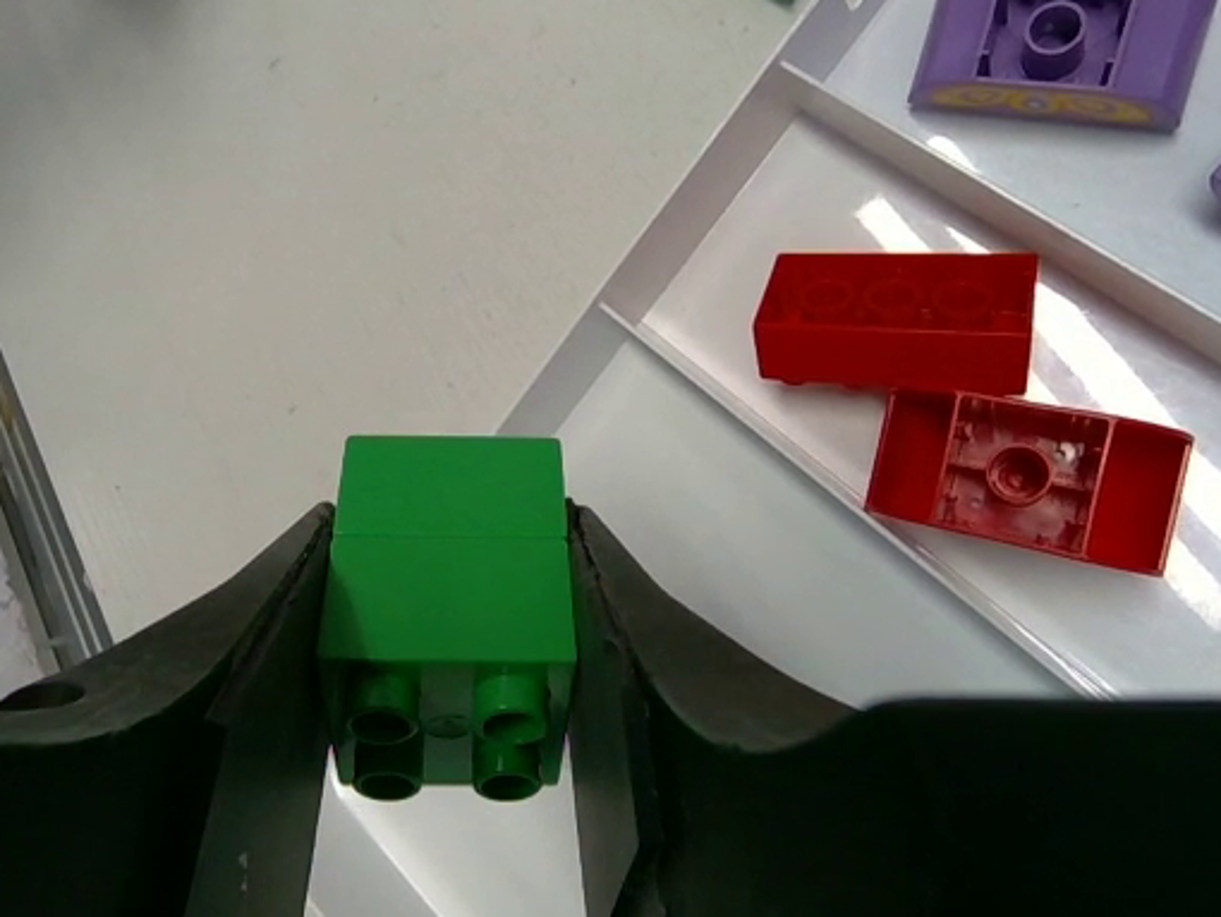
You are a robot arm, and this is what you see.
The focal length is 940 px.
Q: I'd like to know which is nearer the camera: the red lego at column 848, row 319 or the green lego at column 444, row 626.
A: The green lego
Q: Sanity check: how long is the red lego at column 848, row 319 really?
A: 63 mm
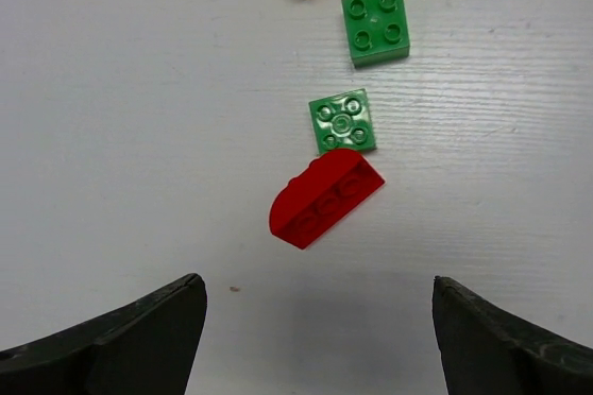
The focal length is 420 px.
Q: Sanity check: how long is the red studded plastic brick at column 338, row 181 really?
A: 62 mm
